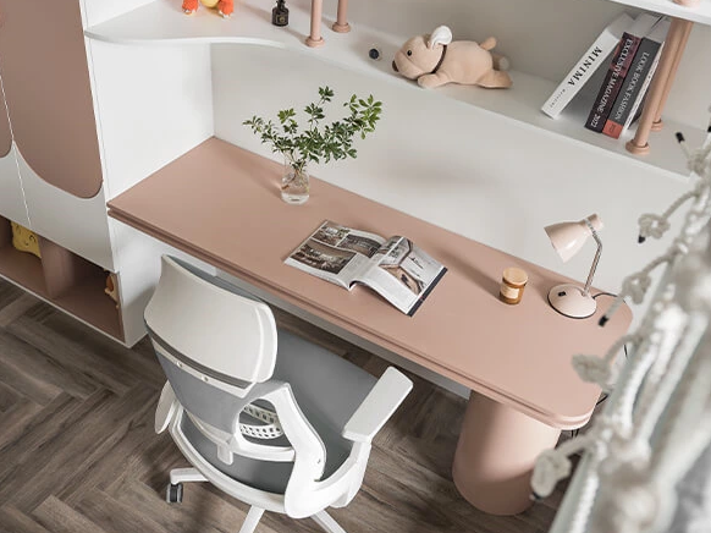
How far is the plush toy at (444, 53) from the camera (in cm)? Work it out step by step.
Edge pixels: (392, 62), (507, 63)
Actual size ≈ 29.9 cm
Apparent size = √((507 - 392)² + (63 - 62)²) = 115 px
Focal length ≈ 780 px
Distance = focal length × actual size / apparent size = 780 × 29.9 / 115 = 202.8 cm
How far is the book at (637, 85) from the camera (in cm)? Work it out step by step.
Edge pixels: (665, 18), (612, 138)
Actual size ≈ 30.2 cm
Apparent size = √((665 - 612)² + (138 - 18)²) = 131 px
Distance = focal length × actual size / apparent size = 780 × 30.2 / 131 = 179.8 cm
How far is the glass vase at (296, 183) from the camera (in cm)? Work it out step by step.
Edge pixels: (290, 157), (289, 203)
Actual size ≈ 15.0 cm
Apparent size = √((290 - 289)² + (203 - 157)²) = 46 px
Distance = focal length × actual size / apparent size = 780 × 15.0 / 46 = 254.3 cm
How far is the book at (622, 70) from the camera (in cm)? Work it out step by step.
Edge pixels: (647, 13), (588, 130)
Actual size ≈ 30.3 cm
Apparent size = √((647 - 588)² + (130 - 13)²) = 131 px
Distance = focal length × actual size / apparent size = 780 × 30.3 / 131 = 180.4 cm
